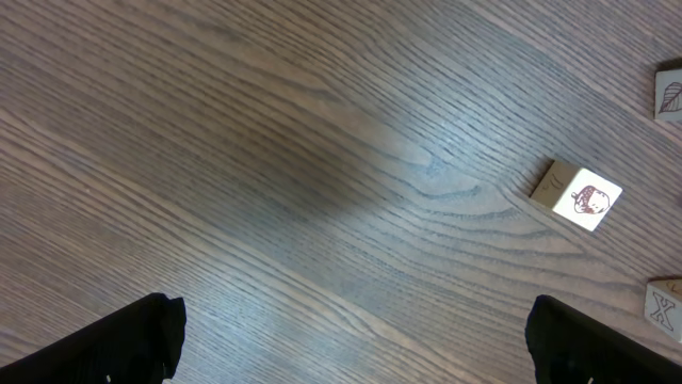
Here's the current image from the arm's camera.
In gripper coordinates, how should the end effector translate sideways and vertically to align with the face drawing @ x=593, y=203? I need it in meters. Go 0.151 meters to the right and 0.025 meters down.
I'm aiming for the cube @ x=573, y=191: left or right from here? The answer is right.
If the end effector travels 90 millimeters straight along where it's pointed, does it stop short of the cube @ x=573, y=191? yes
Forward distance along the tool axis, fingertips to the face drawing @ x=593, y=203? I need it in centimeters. 11.2 centimeters.
